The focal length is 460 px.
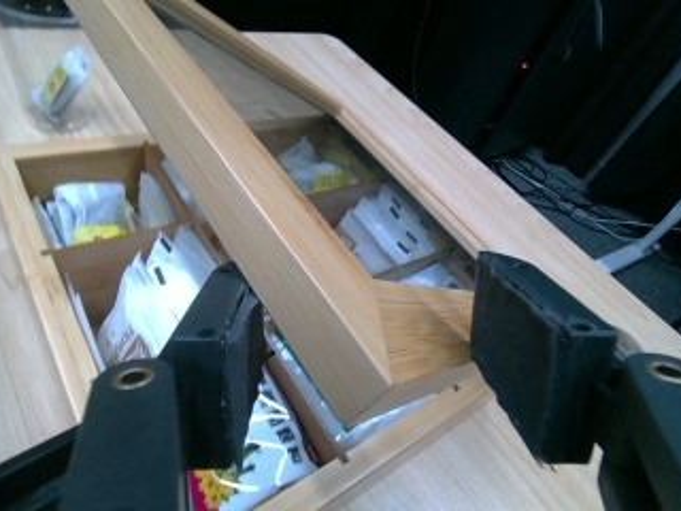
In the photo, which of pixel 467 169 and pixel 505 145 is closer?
pixel 467 169

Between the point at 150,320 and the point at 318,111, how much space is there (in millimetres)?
211

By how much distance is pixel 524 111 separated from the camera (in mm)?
1742

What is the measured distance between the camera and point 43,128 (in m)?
0.35

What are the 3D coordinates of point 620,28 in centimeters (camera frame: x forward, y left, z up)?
(172.3, -103.4, 83.9)

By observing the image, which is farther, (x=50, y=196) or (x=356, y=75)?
(x=356, y=75)

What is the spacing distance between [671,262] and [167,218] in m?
2.25

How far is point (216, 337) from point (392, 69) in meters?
1.79

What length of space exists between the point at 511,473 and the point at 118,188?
0.962 ft

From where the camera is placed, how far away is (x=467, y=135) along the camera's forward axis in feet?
5.65

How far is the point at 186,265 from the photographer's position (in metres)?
0.22

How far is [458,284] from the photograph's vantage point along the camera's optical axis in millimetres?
285

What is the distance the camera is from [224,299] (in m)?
0.08

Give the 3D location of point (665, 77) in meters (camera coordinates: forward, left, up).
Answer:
(1.831, -1.271, 0.697)

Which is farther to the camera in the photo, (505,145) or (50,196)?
(505,145)

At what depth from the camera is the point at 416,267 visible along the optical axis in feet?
0.90

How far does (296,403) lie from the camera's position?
19.5 cm
